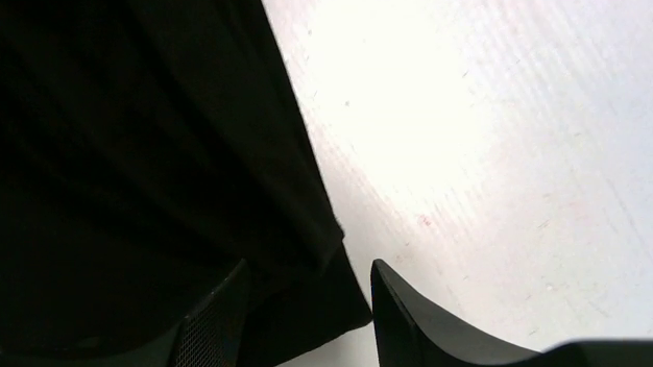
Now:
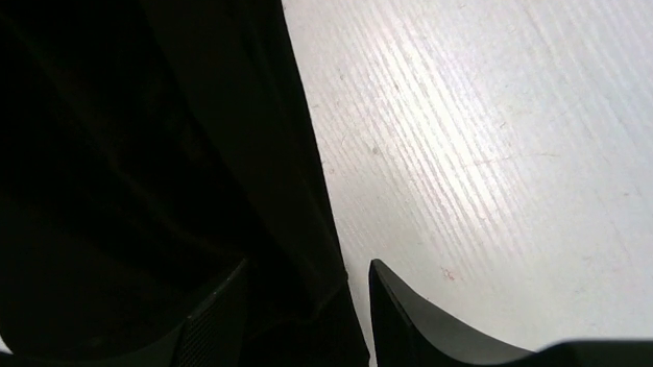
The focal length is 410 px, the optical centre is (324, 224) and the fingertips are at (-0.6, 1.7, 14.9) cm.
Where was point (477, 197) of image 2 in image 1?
[446, 145]
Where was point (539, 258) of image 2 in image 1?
[505, 198]
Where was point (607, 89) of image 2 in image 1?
[555, 39]
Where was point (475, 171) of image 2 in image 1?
[443, 120]
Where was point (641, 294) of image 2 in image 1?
[593, 225]
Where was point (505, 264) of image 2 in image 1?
[475, 206]
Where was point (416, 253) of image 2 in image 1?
[395, 201]
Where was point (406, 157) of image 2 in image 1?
[378, 110]
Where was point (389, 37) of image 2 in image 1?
out of view
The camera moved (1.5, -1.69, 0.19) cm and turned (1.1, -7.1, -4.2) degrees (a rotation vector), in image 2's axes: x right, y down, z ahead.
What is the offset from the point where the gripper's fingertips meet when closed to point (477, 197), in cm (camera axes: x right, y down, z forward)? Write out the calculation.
In image 1: (446, 145)
Lens distortion: small
With the camera's turn undone = (446, 145) rotated by (-1.1, 7.1, 4.2) degrees = (509, 161)
Shift in y = 161 - 197 = -36 px
Pixels from centre = 161 - 224 = -63 px
Depth = (focal length * move down - pixels from centre * move ahead) / shift = (410 * (-1.69) - (-63) * 0.19) / (-36) = (-692.9 - (-11.97)) / (-36) = -680.93 / (-36) = 18.9 cm
Right of the camera = (x - centre x) * depth / focal length = (477 - 324) * 18.9 / 410 = 7.1 cm
Down from the camera = (y - centre y) * depth / focal length = (197 - 224) * 18.9 / 410 = -1.2 cm
Offset = (right, down, depth) - fingertips = (7.1, -1.2, 18.9) - (-0.6, 1.7, 14.9) = (7.7, -2.9, 4.0) cm
If I closed now, would that point be between the fingertips? no
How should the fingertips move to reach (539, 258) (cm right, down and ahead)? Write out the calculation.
In image 1: (505, 198)
Lens distortion: small
With the camera's turn undone = (505, 198) rotated by (-1.1, 7.1, 4.2) degrees = (571, 221)
Shift in y = 221 - 258 = -37 px
Pixels from centre = 221 - 224 = -3 px
Depth = (focal length * move down - pixels from centre * move ahead) / shift = (410 * (-1.69) - (-3) * 0.19) / (-37) = (-692.9 - (-0.57)) / (-37) = -692.33 / (-37) = 18.7 cm
Right of the camera = (x - centre x) * depth / focal length = (539 - 324) * 18.7 / 410 = 9.8 cm
Down from the camera = (y - centre y) * depth / focal length = (258 - 224) * 18.7 / 410 = 1.6 cm
Offset = (right, down, depth) - fingertips = (9.8, 1.6, 18.7) - (-0.6, 1.7, 14.9) = (10.4, -0.1, 3.8) cm
If I closed now, would that point be between the fingertips? no
